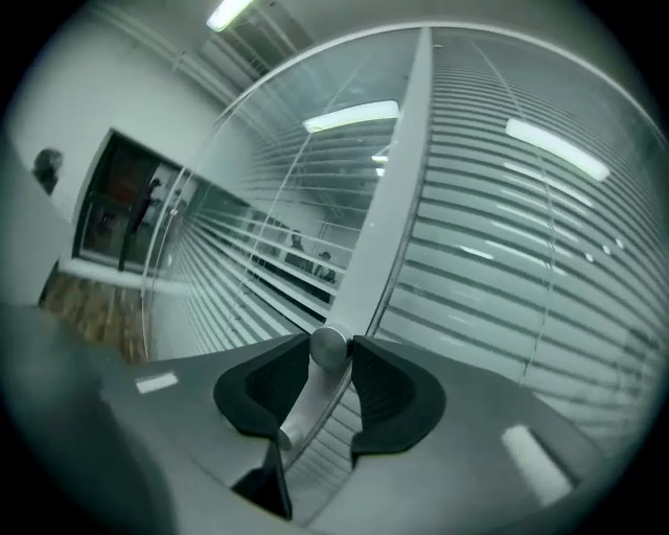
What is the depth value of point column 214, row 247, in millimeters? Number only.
309
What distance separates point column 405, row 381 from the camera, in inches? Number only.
2
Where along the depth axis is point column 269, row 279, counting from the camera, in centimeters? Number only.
21
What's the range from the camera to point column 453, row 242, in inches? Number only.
5
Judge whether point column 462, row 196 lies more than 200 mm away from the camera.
No.
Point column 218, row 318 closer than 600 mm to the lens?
Yes.
